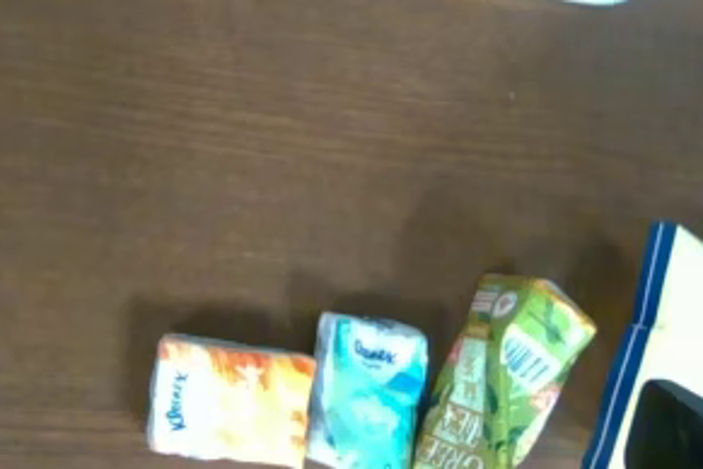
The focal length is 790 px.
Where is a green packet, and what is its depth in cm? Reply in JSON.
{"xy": [527, 332], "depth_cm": 35.9}
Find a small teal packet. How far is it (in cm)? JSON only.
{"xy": [373, 351], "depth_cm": 37.4}
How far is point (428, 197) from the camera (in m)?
0.429
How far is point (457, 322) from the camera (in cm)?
41.5
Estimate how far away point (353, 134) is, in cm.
43.3
